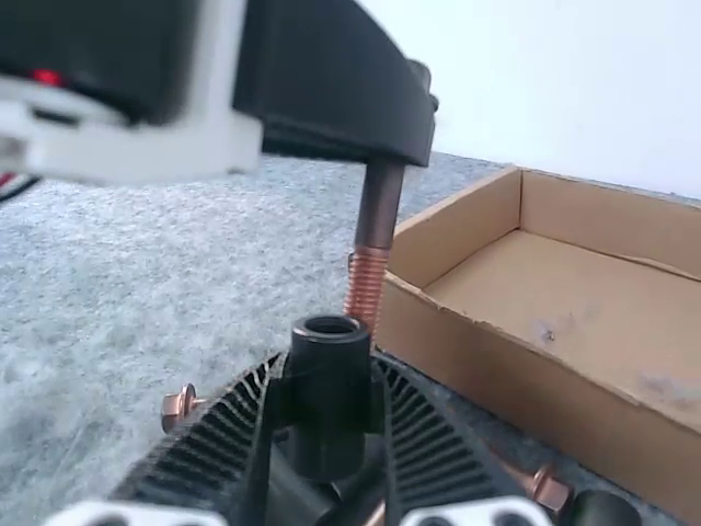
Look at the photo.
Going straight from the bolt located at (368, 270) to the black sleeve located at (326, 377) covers 26 mm.
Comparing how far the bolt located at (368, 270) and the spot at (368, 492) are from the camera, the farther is the spot at (368, 492).
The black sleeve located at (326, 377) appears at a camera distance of 107 mm.
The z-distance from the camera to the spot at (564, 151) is 437 mm.
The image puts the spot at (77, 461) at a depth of 171 mm.
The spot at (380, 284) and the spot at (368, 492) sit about 77 mm from each other.
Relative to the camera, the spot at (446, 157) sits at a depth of 482 mm.
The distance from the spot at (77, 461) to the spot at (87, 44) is 170 mm.
